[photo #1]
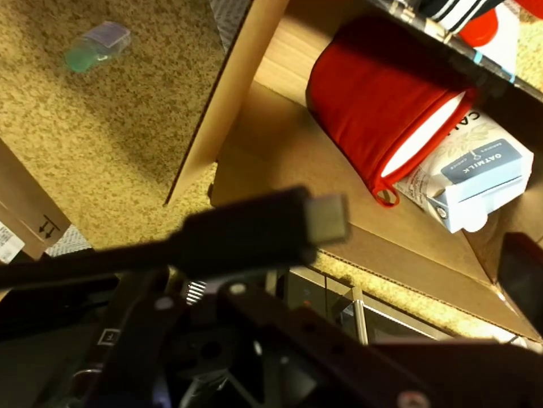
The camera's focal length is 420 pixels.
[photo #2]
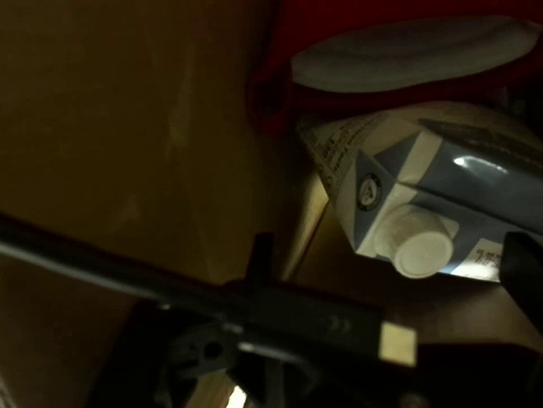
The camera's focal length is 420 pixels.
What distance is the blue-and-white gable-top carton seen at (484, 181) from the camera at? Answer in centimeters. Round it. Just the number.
16
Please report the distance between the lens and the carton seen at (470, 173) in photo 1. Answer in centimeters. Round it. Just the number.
39
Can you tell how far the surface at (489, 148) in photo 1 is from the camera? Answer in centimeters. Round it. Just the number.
40
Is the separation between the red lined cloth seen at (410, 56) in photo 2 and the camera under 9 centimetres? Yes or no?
no
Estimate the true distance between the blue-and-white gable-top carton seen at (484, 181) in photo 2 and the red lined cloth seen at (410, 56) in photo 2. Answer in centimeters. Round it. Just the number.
10
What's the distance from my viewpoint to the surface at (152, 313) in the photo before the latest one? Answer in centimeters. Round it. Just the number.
11
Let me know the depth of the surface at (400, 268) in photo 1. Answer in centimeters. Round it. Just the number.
37
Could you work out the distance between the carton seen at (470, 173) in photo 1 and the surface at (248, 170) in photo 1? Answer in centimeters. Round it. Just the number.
22
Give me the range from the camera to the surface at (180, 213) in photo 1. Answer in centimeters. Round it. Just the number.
70
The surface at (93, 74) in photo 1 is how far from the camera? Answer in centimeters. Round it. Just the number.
57
